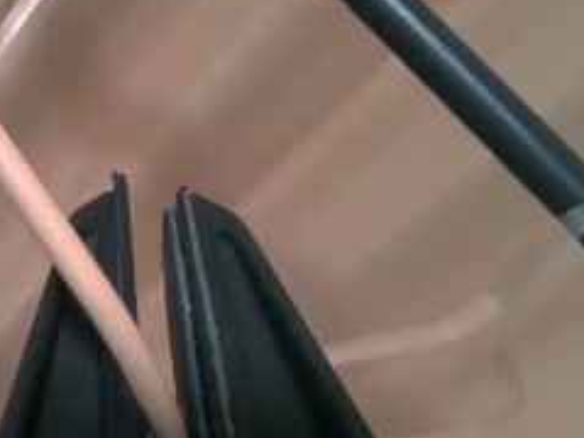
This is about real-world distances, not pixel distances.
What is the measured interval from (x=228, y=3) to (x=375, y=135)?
144 millimetres

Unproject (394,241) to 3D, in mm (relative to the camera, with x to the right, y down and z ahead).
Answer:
(73, 17, 634)

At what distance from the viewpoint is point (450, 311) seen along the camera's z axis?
2.112ft

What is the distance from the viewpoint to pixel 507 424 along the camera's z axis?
663mm

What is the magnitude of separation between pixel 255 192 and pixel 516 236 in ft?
0.626

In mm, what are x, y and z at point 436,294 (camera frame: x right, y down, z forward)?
(104, 58, 642)

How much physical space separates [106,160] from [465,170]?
0.955ft

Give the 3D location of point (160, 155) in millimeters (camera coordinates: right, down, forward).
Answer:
(-111, -53, 664)

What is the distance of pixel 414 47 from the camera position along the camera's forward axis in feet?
1.077

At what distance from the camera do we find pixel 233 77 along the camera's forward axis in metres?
0.618

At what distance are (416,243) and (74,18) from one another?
323mm

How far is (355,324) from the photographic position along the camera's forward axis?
673 millimetres

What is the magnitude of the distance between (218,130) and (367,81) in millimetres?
122

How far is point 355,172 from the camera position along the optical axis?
0.620 meters

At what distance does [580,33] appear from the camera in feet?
1.772

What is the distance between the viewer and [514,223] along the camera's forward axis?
60.3 cm

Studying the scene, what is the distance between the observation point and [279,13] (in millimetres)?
588
